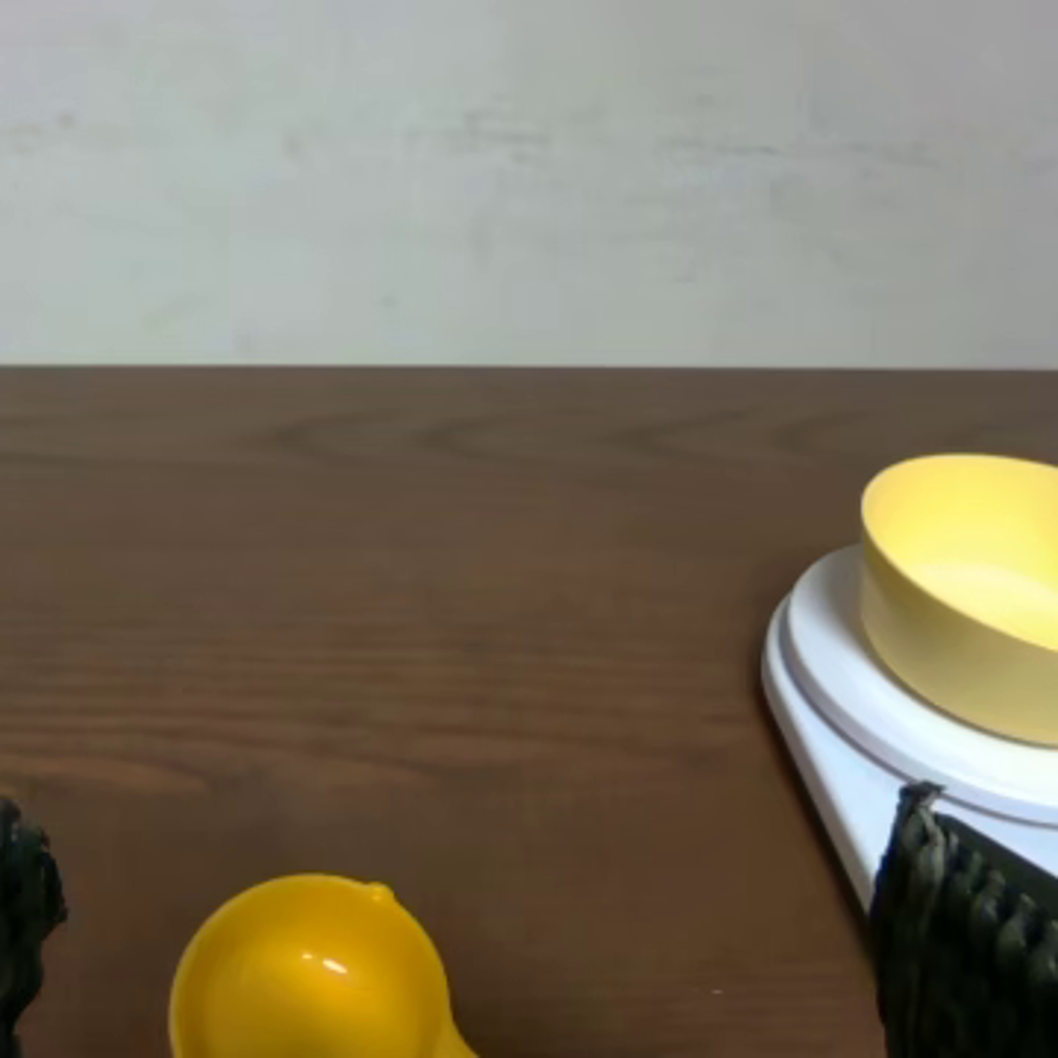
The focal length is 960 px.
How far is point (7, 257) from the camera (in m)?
0.555
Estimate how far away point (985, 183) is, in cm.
58.5
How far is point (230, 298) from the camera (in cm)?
57.9
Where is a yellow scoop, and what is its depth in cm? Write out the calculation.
Position in the image: (310, 974)
Endpoints: (180, 966), (439, 966)
Apparent size = 439 - 180 = 259 px
Real size ≈ 6.1 cm
Depth = focal length · real size / apparent size = 960 · 6.1 / 259 = 22.6 cm
